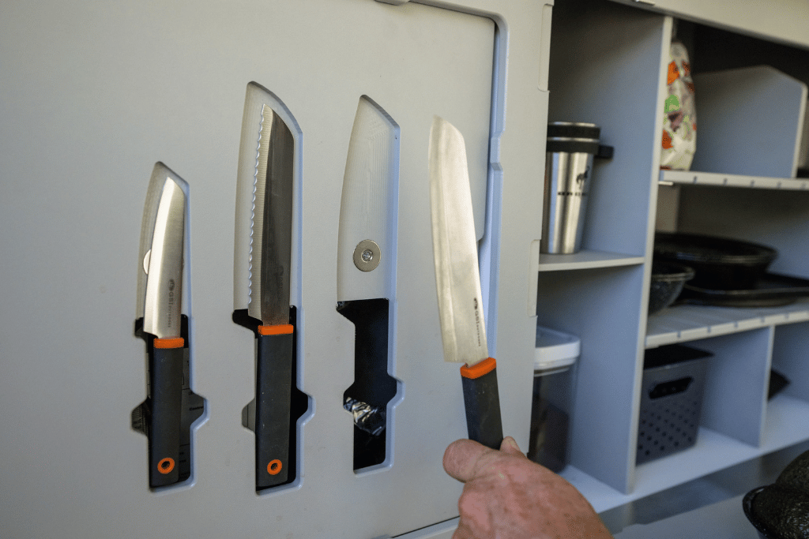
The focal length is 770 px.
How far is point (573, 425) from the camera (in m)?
0.944
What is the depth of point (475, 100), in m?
0.717
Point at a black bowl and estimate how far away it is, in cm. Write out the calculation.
Pixel: (716, 260)
Opposite edges: (654, 246), (766, 269)
Apparent span = sqrt((766 - 654)^2 + (269 - 246)^2) = 114 px
Physical span: about 15.3 cm
Depth = focal length * physical span / apparent span = 770 * 15.3 / 114 = 103.3 cm
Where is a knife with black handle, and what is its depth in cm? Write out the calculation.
Pixel: (272, 297)
Opposite edges: (259, 93), (272, 484)
Apparent span = sqrt((272 - 259)^2 + (484 - 93)^2) = 391 px
Physical span: about 33.0 cm
Depth = focal length * physical span / apparent span = 770 * 33.0 / 391 = 65.0 cm
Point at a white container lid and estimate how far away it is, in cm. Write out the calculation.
Pixel: (555, 349)
Opposite edges: (534, 357), (580, 341)
Apparent span = sqrt((580 - 534)^2 + (357 - 341)^2) = 49 px
Physical span: about 5.7 cm
Depth = focal length * physical span / apparent span = 770 * 5.7 / 49 = 89.6 cm
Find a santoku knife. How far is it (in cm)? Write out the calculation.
Pixel: (460, 281)
Opposite edges: (436, 116), (487, 446)
Apparent span = sqrt((487 - 436)^2 + (446 - 116)^2) = 334 px
Physical span: about 27.3 cm
Depth = focal length * physical span / apparent span = 770 * 27.3 / 334 = 62.9 cm
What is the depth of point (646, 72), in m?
0.845
